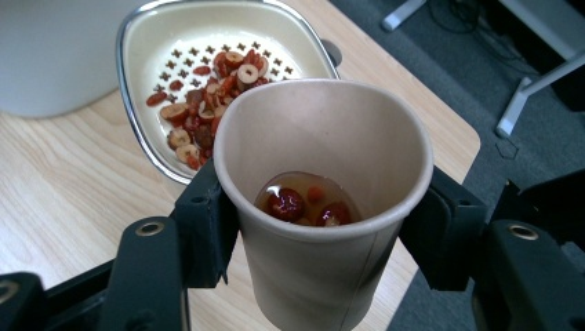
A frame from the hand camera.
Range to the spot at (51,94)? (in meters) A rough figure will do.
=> 0.25 m.
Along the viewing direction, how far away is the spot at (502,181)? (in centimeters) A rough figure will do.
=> 135 cm.
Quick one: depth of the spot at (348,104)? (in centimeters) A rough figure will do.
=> 10 cm.
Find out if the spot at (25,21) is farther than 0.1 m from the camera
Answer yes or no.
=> Yes.
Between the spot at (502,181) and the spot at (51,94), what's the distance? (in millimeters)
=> 1605 mm.
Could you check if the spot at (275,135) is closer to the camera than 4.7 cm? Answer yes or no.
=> No.
